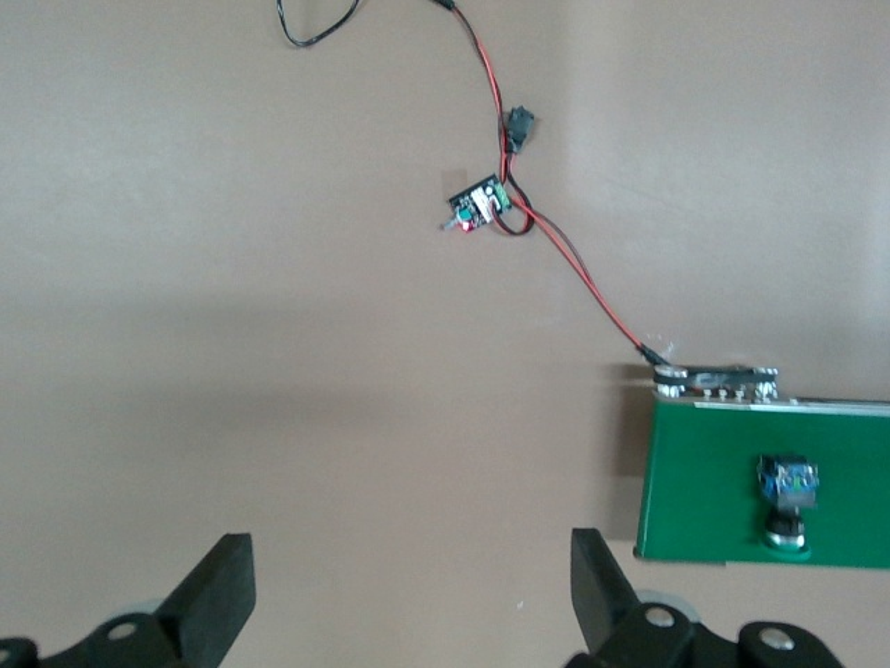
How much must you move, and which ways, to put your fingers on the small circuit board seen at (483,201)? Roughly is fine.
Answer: The move is 4 centimeters right, 16 centimeters up and 34 centimeters forward.
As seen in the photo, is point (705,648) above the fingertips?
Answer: No.
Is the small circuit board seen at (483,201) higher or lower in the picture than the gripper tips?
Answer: In the picture, the small circuit board seen at (483,201) appears higher than the gripper tips.
